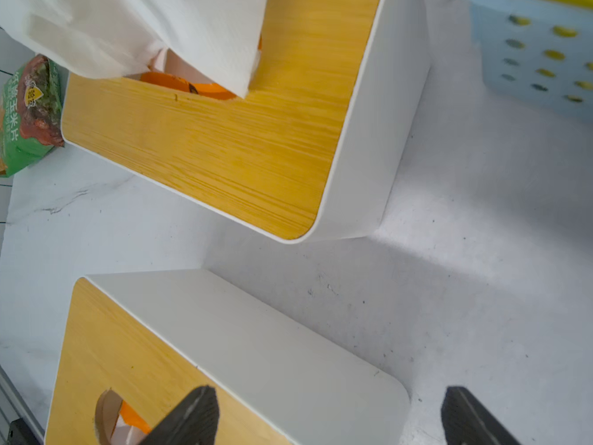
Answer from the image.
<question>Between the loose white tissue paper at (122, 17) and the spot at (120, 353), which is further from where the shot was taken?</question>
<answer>the spot at (120, 353)</answer>
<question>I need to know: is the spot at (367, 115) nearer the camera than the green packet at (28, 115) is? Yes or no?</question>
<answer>yes</answer>
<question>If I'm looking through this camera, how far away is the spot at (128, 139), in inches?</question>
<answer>6.9 in</answer>
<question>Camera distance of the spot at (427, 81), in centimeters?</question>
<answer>18.2 cm</answer>
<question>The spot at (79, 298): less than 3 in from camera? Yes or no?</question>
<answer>no</answer>
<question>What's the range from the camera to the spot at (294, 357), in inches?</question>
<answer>6.9 in</answer>
